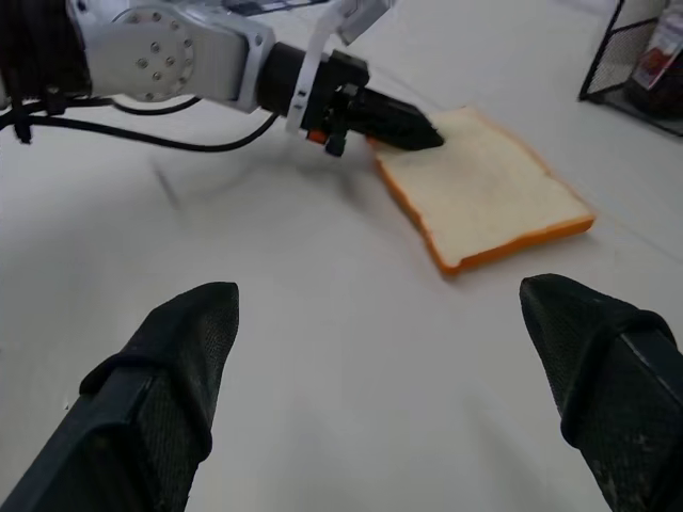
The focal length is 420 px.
Roughly how far is the spot at pixel (x=539, y=213) from the spot at pixel (x=585, y=233) in the actual scene?
3.9 cm
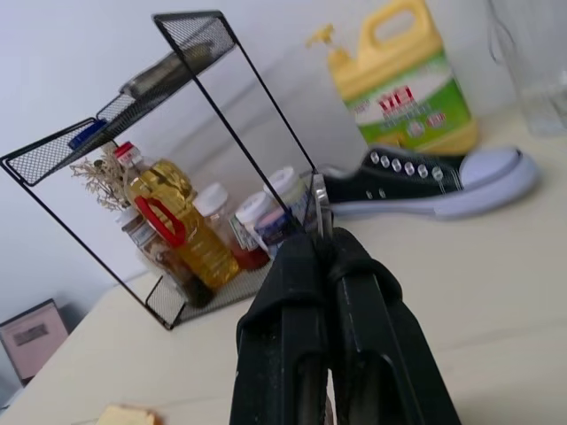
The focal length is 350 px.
Roughly how far is the spot at pixel (x=205, y=287) from the spot at pixel (x=508, y=189) in the actual scene?
42.8 cm
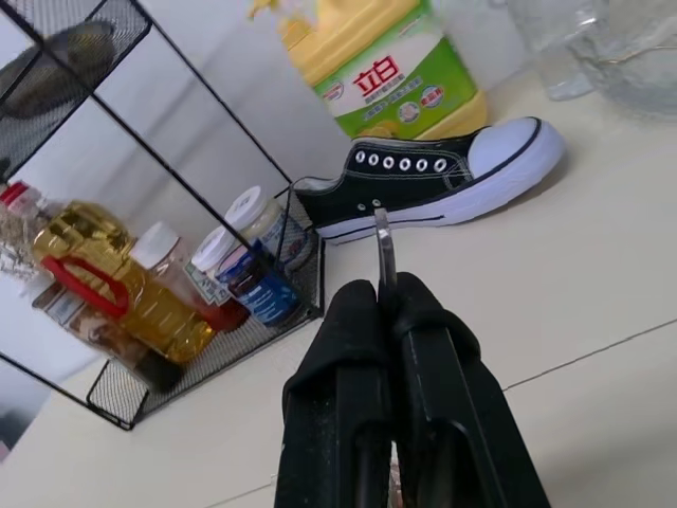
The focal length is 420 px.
Roughly how far is the spot at pixel (x=254, y=194) from the spot at pixel (x=277, y=123) in the actual scene?
10.6 cm
